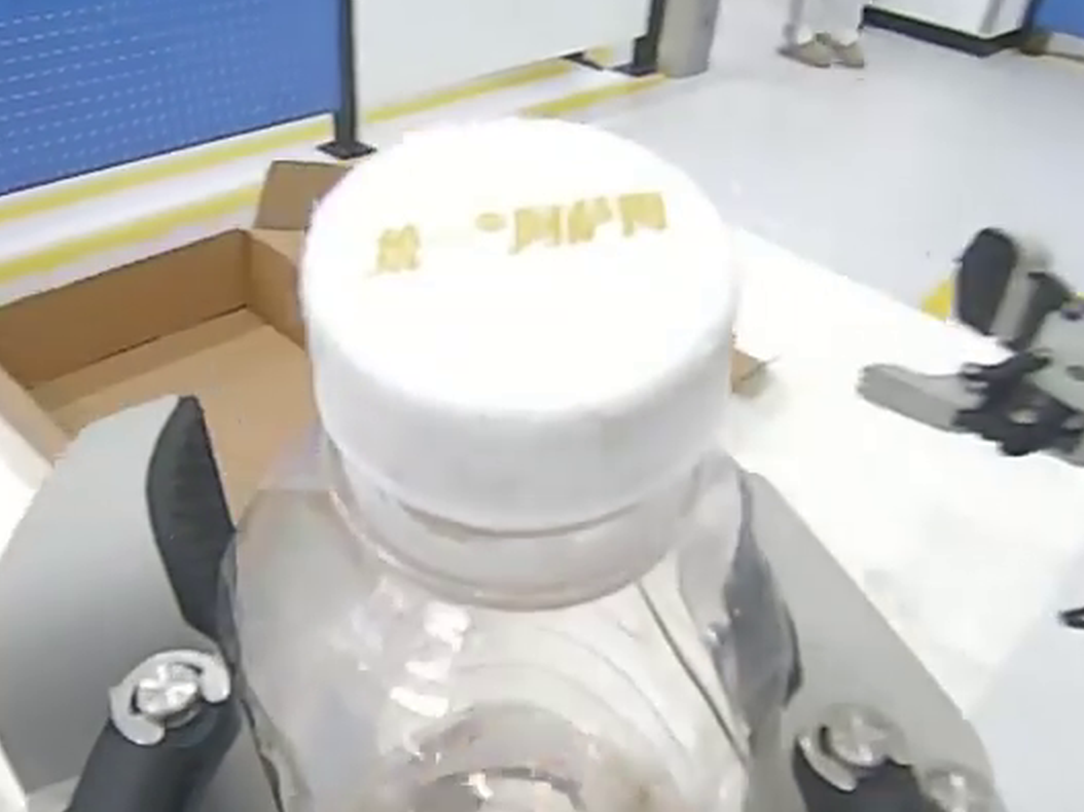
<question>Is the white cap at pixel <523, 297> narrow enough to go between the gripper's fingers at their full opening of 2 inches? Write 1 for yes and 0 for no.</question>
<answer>1</answer>
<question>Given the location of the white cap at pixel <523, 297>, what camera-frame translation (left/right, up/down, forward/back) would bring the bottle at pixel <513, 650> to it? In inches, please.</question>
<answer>right 0.0 inches; up 1.2 inches; back 0.6 inches</answer>
